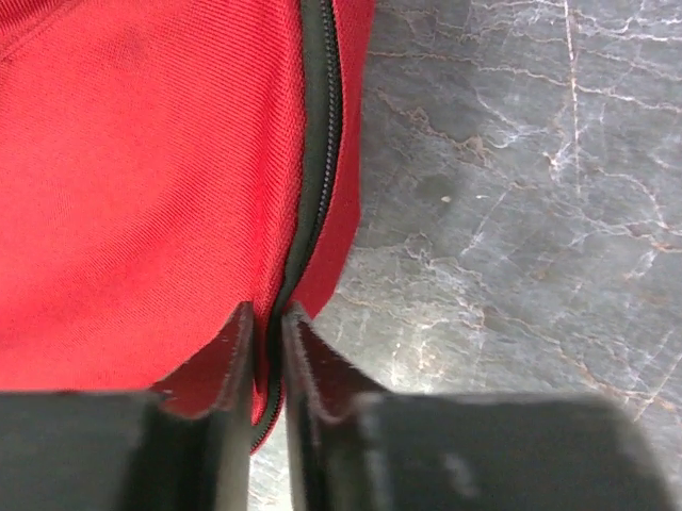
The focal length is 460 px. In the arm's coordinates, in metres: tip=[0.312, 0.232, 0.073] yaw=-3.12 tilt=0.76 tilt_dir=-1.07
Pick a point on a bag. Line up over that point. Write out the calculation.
Bag: at (92, 149)
Going straight down, the gripper lands at: (328, 264)
Gap right in the image ≈ -0.084 m
Gap up in the image ≈ 0.051 m
Image right, in the arm's axes = (cos(yaw), sin(yaw)) = (cos(-3.12), sin(-3.12)) = (-1.000, -0.022)
Image up, in the arm's axes = (-sin(yaw), cos(yaw)) = (0.022, -1.000)
Move = gap right · image right + gap up · image up = -0.084 · (-1.000, -0.022) + 0.051 · (0.022, -1.000) = (0.085, -0.049) m
Goal = tip + move = (0.312, 0.232) + (0.085, -0.049) = (0.397, 0.183) m
Distance to move = √(0.085² + (-0.049)²) = 0.098 m
Lined up to begin with (within 0.02 m)? 0.098 ≥ 0.02, so no
